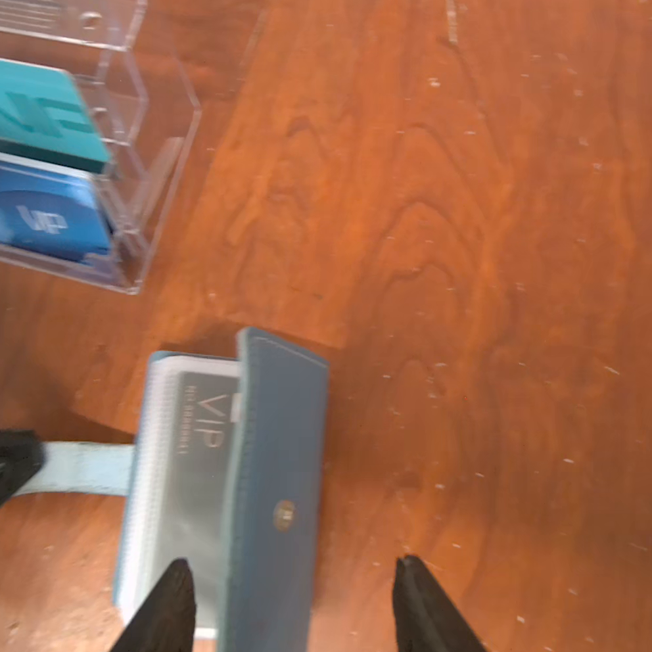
Which way, right or left, should you tell someone standing behind the camera and facing the same way to turn so the grey credit card at (x=197, y=451) is straight ahead?
1: left
2: right

1

Rotate the picture 90 degrees anticlockwise: which edge, bottom or top, is the grey credit card at (x=197, y=451) now closer to?
1: top
2: bottom

2

